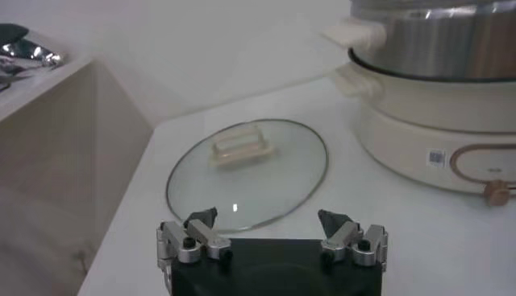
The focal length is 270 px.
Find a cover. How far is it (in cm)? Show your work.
Pixel: (266, 181)
Opposite edges: (170, 211), (323, 140)
Size in pixels = √((323 − 170)² + (211 − 140)²) = 169 px
Physical size ≈ 27.9 cm
Depth = focal length × physical size / size in pixels = 270 × 27.9 / 169 = 44.6 cm
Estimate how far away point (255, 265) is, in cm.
14.2
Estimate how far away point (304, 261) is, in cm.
14.6
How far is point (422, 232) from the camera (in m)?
0.292
